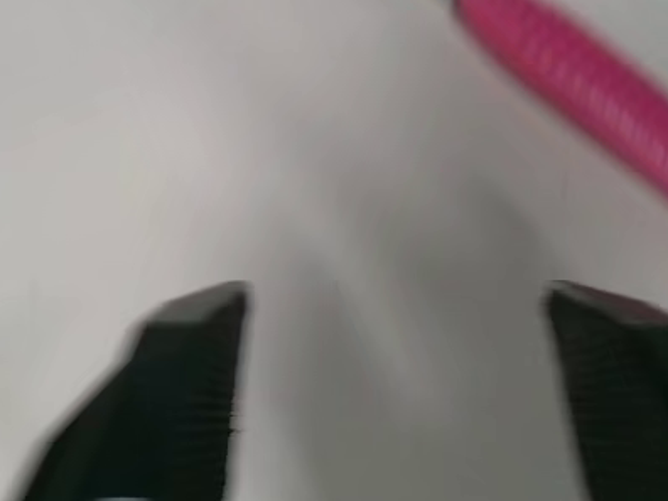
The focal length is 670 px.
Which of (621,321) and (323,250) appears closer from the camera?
(621,321)

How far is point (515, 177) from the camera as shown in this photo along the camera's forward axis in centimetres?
15.5

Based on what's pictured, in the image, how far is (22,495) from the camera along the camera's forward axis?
66 mm

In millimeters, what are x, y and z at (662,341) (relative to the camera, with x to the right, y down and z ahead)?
(36, 10, 73)

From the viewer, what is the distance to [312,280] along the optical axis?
0.147 m

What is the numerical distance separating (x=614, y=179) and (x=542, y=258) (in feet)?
0.088

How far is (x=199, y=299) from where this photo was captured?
0.308 feet

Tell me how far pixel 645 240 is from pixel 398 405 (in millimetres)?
68

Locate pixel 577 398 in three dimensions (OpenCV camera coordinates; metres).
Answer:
(0.033, 0.020, 0.090)

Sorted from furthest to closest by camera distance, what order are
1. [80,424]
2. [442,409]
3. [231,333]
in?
[442,409] > [231,333] > [80,424]

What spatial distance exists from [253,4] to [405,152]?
2.23 inches

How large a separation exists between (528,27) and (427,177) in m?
0.043

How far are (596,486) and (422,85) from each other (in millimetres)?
107

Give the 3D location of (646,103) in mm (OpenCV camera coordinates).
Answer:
(70, -33, 148)

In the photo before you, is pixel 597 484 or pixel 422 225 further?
pixel 422 225

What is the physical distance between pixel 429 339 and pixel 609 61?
76 millimetres

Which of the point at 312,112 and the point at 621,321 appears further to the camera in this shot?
the point at 312,112

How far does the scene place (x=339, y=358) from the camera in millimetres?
139

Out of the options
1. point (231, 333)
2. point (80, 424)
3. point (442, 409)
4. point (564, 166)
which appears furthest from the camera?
point (564, 166)

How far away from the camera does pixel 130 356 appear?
0.248 feet

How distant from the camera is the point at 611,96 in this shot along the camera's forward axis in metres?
0.150

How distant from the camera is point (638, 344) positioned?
7.3 cm

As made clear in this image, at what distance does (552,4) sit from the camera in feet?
0.553
